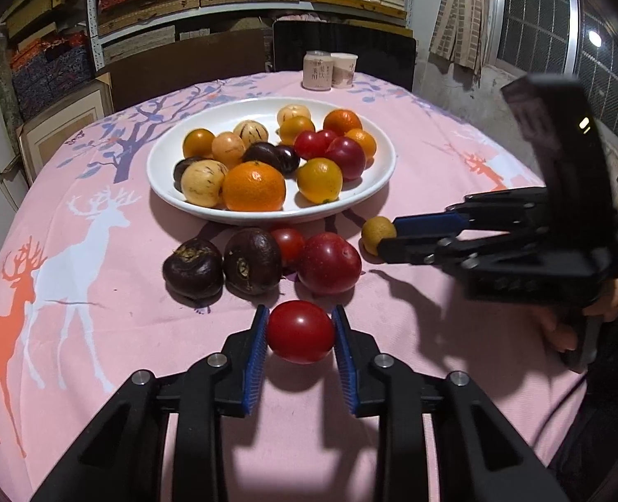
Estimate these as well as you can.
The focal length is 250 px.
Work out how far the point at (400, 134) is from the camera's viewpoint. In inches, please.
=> 13.3in.
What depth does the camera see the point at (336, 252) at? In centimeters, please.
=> 14.4cm.
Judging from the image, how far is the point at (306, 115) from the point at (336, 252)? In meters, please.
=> 0.211m.
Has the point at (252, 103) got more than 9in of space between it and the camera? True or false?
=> True.
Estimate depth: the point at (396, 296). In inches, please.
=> 6.5in.
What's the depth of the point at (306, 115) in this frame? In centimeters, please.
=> 27.6cm.
